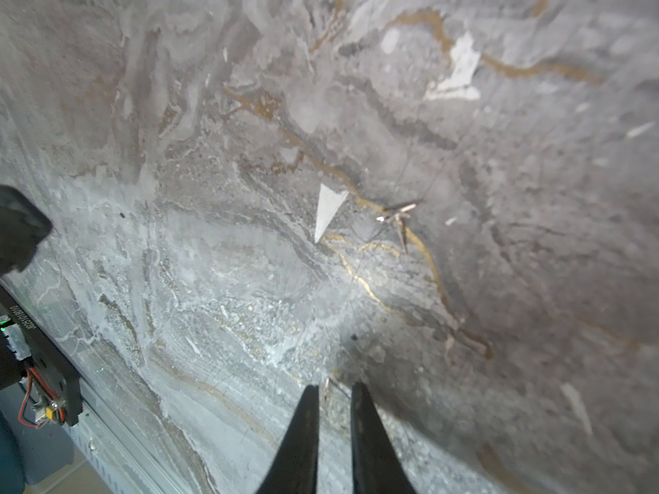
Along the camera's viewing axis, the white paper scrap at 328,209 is 92 mm out.
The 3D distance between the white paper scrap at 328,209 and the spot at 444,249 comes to 38 mm.
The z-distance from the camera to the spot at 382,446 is 67 mm.
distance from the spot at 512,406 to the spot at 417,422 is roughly 31 mm
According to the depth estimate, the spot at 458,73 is 65 mm from the camera.
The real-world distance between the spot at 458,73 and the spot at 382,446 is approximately 86 mm.
